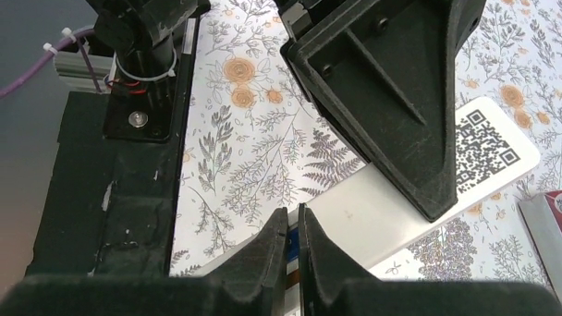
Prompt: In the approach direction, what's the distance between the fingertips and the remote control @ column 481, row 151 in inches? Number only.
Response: 0.5

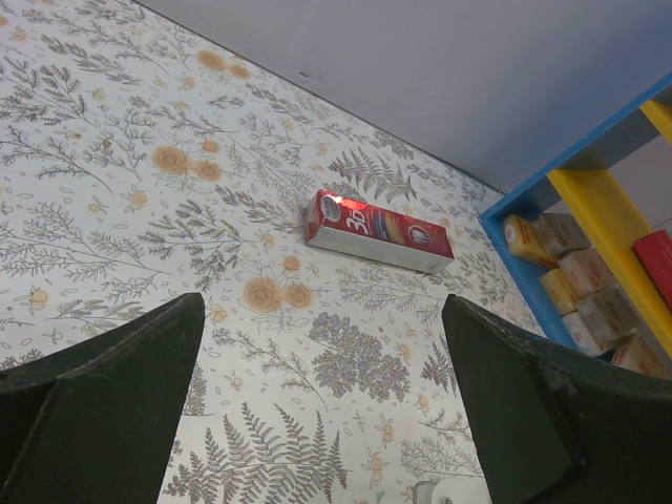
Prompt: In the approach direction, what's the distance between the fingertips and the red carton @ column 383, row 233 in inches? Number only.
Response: 10.3

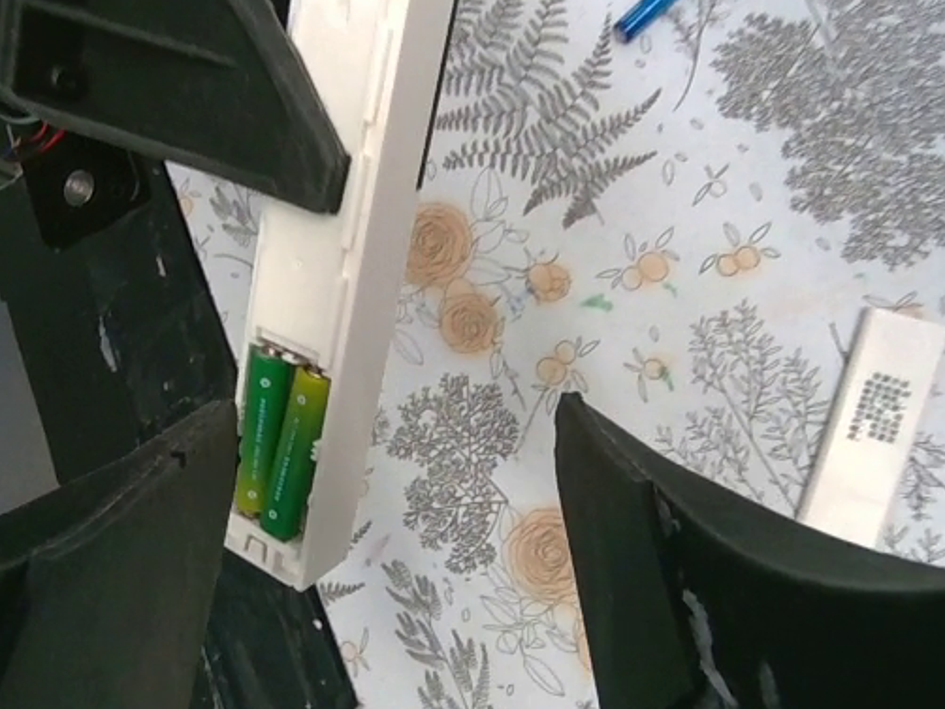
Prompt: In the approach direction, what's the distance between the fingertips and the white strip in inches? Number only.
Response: 2.6

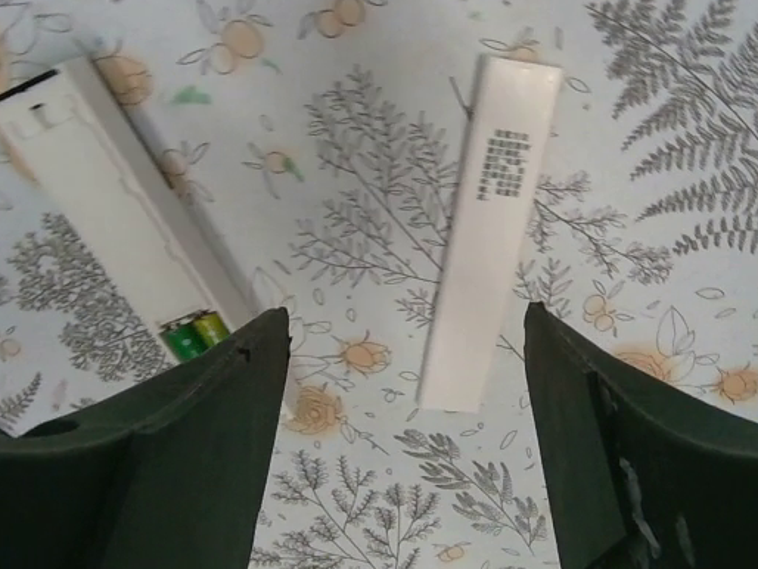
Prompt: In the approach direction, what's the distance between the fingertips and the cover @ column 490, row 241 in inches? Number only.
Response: 2.6

